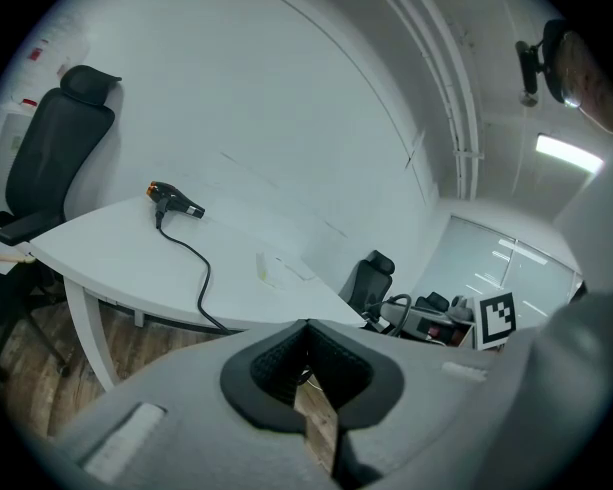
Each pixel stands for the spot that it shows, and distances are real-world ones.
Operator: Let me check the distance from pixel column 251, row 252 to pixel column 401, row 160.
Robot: Roughly 1.608 meters.
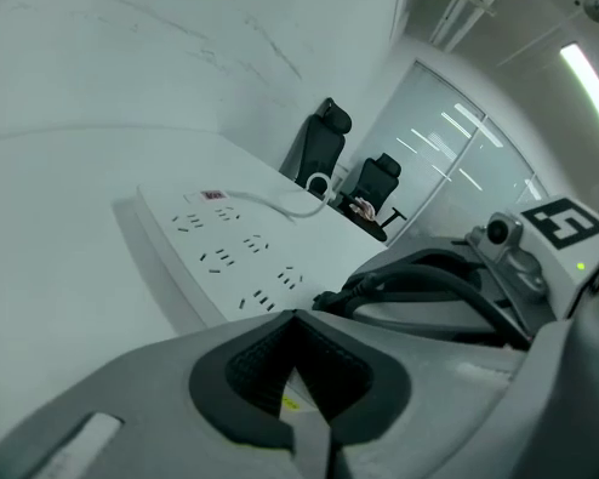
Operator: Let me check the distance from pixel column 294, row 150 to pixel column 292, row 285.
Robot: Roughly 1.125 meters.
